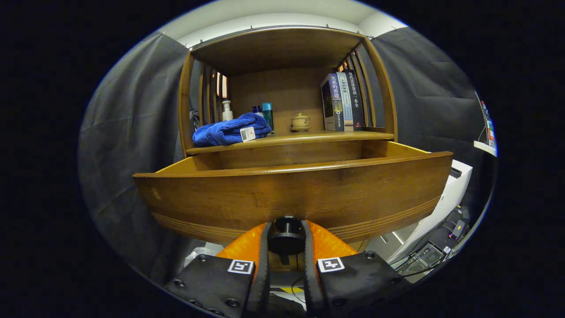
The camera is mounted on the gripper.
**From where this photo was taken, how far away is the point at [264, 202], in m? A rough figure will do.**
Estimated at 0.15 meters.

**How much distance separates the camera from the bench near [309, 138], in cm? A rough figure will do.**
Roughly 31 centimeters.

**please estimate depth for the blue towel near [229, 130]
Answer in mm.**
I'd say 309 millimeters.

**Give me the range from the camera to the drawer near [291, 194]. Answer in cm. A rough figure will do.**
14 centimeters from the camera.

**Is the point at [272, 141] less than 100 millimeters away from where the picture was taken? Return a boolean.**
false

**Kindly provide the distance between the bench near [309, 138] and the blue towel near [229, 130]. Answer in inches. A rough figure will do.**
Estimated: 7 inches.

